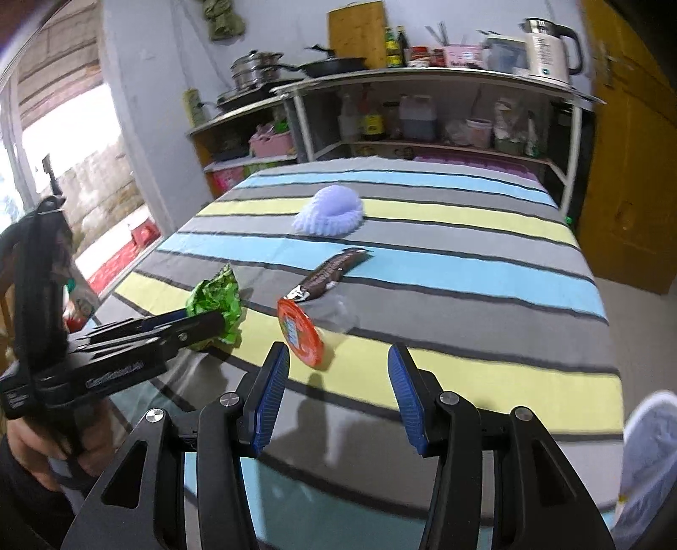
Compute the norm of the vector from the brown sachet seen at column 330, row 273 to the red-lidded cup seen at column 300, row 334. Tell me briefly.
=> That's roughly 8.2 centimetres.
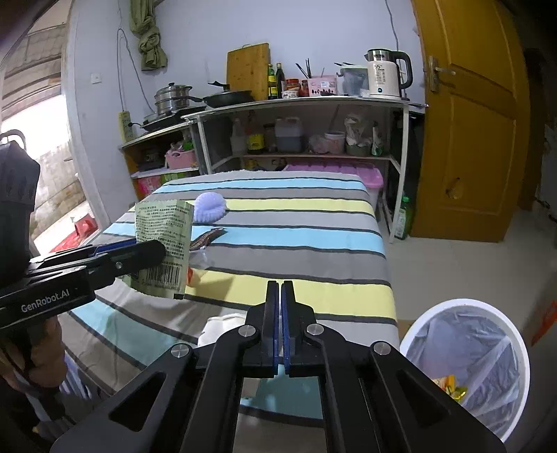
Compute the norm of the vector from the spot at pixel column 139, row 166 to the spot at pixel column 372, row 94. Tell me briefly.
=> That's roughly 156.4 centimetres.
